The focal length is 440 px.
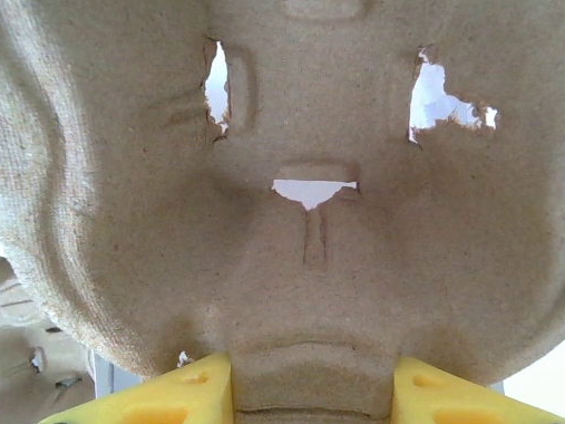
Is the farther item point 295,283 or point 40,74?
point 295,283

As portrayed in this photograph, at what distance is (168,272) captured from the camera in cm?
9.1

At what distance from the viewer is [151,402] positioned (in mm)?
72

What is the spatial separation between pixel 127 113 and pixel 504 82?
0.07 metres

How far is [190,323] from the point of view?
0.294ft

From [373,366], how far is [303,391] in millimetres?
14

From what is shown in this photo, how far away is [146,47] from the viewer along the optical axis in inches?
3.20

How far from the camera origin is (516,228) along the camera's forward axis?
81 millimetres

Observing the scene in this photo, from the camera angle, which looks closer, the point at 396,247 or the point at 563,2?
the point at 563,2

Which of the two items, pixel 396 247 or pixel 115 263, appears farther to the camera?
pixel 396 247

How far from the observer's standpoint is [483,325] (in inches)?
3.28

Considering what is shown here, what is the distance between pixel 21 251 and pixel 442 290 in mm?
79

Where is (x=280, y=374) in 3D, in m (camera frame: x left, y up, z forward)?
(0.000, -0.030, 0.081)

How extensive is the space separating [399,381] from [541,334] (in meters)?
0.03

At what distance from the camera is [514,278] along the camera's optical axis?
81 millimetres

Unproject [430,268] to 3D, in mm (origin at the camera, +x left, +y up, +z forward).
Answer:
(-33, -12, 95)

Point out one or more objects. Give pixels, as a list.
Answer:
- cup carrier [286, 106]

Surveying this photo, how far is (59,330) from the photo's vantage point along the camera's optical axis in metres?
0.37
